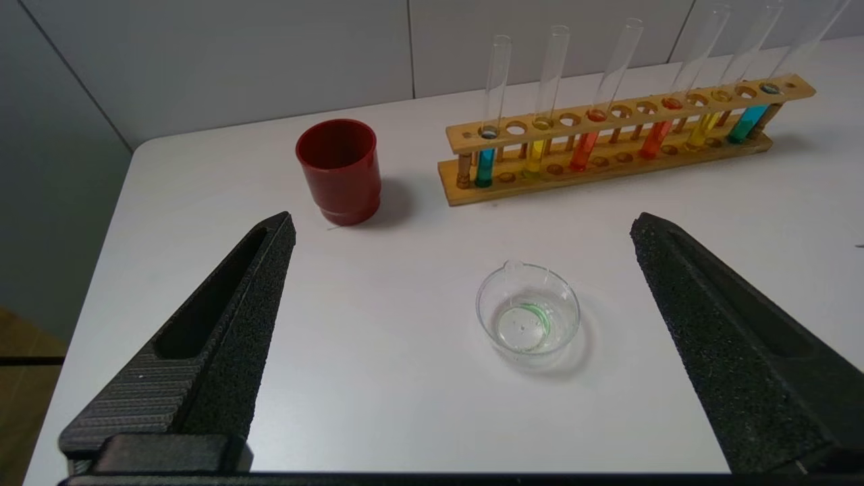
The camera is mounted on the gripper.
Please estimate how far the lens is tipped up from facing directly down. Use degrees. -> 37°
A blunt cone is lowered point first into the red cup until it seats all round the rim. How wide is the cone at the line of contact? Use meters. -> 0.072 meters
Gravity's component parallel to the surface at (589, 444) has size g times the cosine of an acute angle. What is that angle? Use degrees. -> 90°
